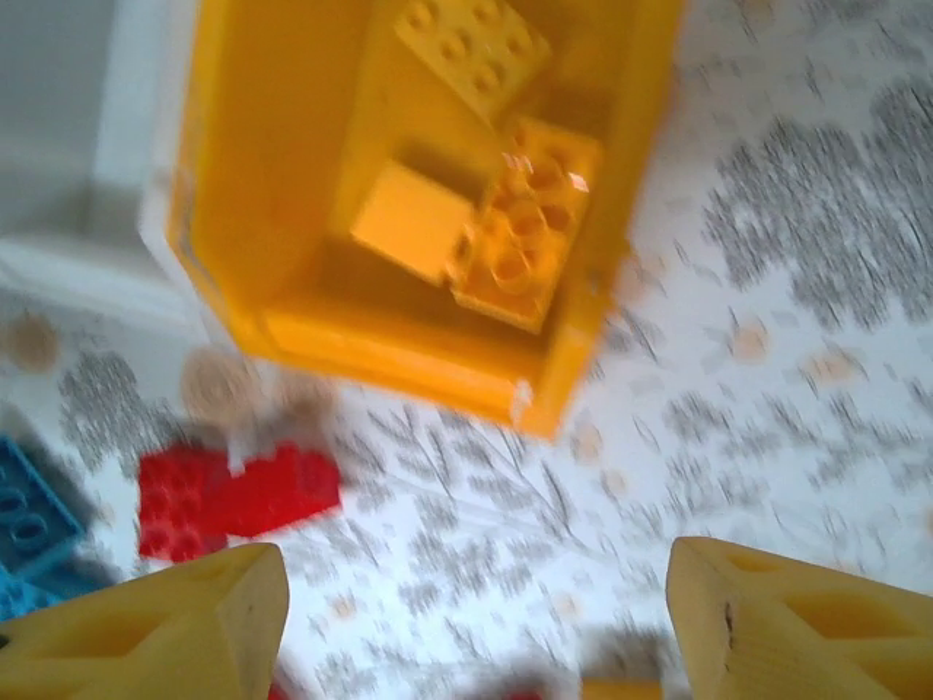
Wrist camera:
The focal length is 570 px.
sideways and up-down end effector shift to the smooth boxy yellow brick at 413,219 = 2.1 centimetres to the left and 2.7 centimetres up
the smooth boxy yellow brick at 413,219 depth estimate = 20.6 centimetres
